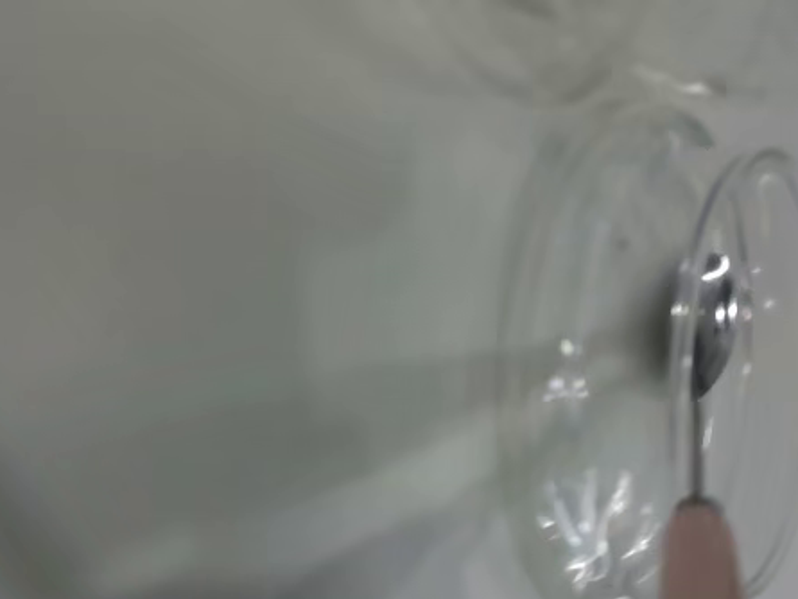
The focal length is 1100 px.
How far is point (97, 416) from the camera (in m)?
0.110
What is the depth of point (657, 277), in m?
0.223
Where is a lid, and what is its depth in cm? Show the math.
Pixel: (619, 232)
Edges: (657, 106), (657, 578)
Apparent size = 578 − 106 = 472 px
Real size ≈ 9.6 cm
Distance = focal length × real size / apparent size = 1100 × 9.6 / 472 = 22.4 cm
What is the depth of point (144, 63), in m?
0.112
